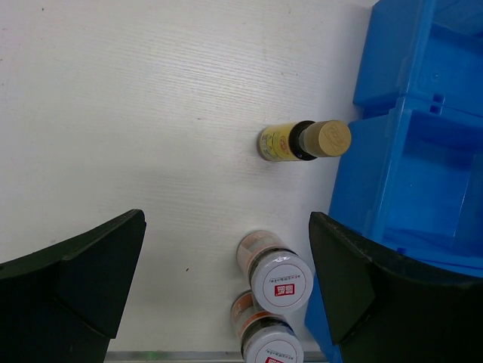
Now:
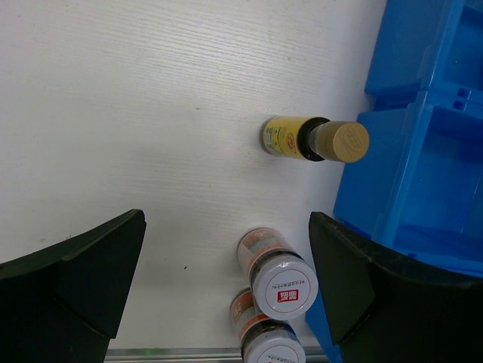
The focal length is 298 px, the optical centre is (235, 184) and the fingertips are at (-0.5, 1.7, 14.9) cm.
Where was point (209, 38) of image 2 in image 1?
[209, 56]
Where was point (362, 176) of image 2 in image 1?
[353, 179]
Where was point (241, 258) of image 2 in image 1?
[241, 258]
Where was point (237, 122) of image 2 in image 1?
[235, 131]
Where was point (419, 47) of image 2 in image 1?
[397, 59]
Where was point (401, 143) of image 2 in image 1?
[384, 145]
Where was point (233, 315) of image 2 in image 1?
[233, 316]
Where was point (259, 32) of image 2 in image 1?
[254, 50]
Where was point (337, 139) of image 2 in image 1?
[322, 135]
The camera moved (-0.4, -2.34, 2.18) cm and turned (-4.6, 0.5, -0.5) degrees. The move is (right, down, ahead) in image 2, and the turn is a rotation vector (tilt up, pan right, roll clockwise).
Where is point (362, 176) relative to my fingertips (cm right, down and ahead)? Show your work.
In image 1: (353, 179)
Lens distortion: small
With the camera's turn undone = (353, 179) rotated by (4.6, -0.5, 0.5) degrees = (351, 156)
Disparity in y = 156 - 176 = -20 px
Pixels from centre = 156 - 184 = -28 px
Depth = (focal length · move down - pixels from centre · move ahead) / disparity = (298 · (-2.34) - (-28) · 2.18) / (-20) = (-697.32 - (-61.04)) / (-20) = -636.28 / (-20) = 31.8 cm
Right of the camera ≈ 13.7 cm
Down from the camera ≈ -0.8 cm
From the fingertips = (right, down, depth) - fingertips = (13.7, -0.8, 31.8) - (-0.5, 1.7, 14.9) = (14.2, -2.5, 16.9) cm
Between the fingers? no
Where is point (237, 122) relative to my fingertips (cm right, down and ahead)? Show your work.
In image 1: (235, 131)
Lens distortion: small
With the camera's turn undone = (235, 131) rotated by (4.6, -0.5, 0.5) degrees = (233, 106)
Disparity in y = 106 - 122 = -16 px
Pixels from centre = 106 - 184 = -78 px
Depth = (focal length · move down - pixels from centre · move ahead) / disparity = (298 · (-2.34) - (-78) · 2.18) / (-16) = (-697.32 - (-170.04)) / (-16) = -527.28 / (-16) = 33.0 cm
Right of the camera = (x - centre x) · depth / focal length = (237 - 235) · 33.0 / 298 = 0.2 cm
Down from the camera = (y - centre y) · depth / focal length = (122 - 184) · 33.0 / 298 = -6.9 cm
From the fingertips = (right, down, depth) - fingertips = (0.2, -6.9, 33.0) - (-0.5, 1.7, 14.9) = (0.7, -8.6, 18.1) cm
Between the fingers? no
